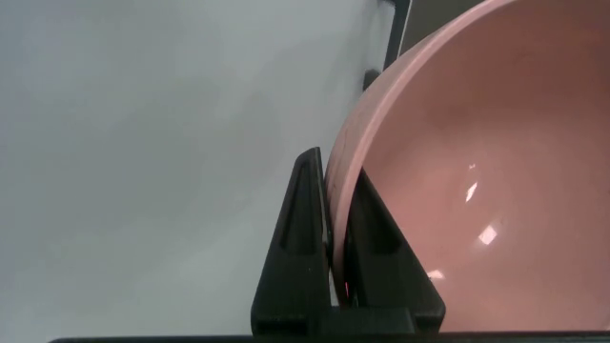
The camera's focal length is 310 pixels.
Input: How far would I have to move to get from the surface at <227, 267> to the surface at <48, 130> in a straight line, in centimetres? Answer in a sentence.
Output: distance from the surface at <227, 267> to the surface at <48, 130> is roughly 23.9 centimetres
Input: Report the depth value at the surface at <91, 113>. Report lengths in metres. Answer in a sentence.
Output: The surface at <91, 113> sits 0.156 metres from the camera.
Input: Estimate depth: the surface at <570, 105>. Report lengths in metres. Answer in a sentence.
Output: The range from the camera to the surface at <570, 105> is 0.127 metres.
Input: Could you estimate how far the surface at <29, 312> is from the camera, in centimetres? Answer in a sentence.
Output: The camera is separated from the surface at <29, 312> by 21.7 centimetres.
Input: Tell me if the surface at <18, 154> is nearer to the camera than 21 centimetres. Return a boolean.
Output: True
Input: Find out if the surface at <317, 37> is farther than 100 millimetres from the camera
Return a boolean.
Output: True
